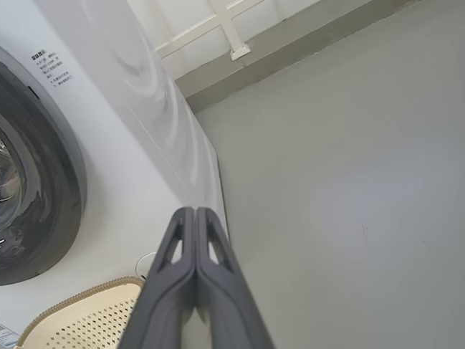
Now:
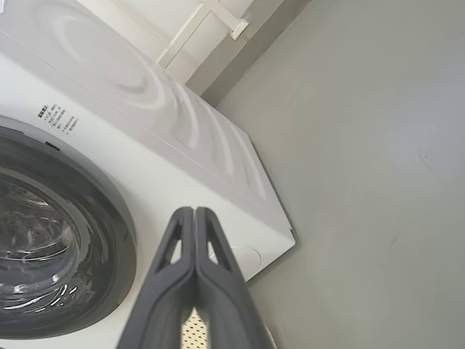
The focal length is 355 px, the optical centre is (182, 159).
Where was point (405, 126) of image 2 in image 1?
[361, 195]
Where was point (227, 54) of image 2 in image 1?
[222, 71]
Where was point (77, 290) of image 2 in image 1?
[4, 243]
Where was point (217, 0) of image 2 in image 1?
[230, 18]
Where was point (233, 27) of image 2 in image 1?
[235, 48]
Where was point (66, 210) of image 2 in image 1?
[21, 159]
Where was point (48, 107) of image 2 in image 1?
[45, 53]
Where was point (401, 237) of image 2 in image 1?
[328, 293]
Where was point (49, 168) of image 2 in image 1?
[23, 113]
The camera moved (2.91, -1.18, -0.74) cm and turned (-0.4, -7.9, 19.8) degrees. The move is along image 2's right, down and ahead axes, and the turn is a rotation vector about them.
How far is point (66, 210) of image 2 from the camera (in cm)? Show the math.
Same point in image 1: (21, 159)
Lens distortion: small
With the camera's turn undone = (21, 159) rotated by (0.4, 7.9, -19.8) degrees = (85, 200)
Shift in x = 85 - 66 = 19 px
Pixels from centre = 85 - 182 = -97 px
Depth = (focal length · move right - pixels from centre · move ahead) / shift = (355 · 2.91 - (-97) · (-0.74)) / 19 = (1033.05 - 71.78) / 19 = 961.27 / 19 = 50.6 cm
